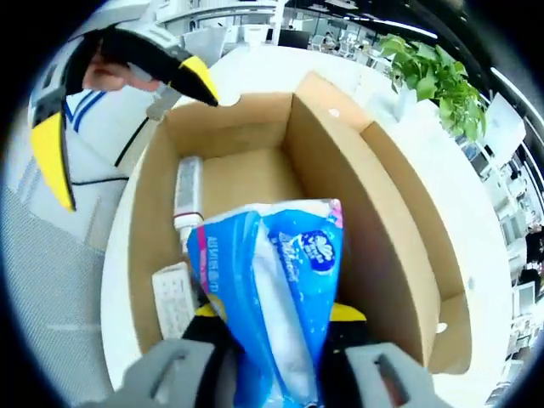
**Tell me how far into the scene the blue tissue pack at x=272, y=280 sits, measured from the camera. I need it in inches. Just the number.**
2.9

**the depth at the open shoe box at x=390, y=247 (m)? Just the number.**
0.098

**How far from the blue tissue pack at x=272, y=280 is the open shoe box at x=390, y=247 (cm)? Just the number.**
7.9

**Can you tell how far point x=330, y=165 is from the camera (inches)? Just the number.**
5.8

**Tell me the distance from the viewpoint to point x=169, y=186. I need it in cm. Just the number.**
15.6

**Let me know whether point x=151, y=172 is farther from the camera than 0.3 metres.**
nope

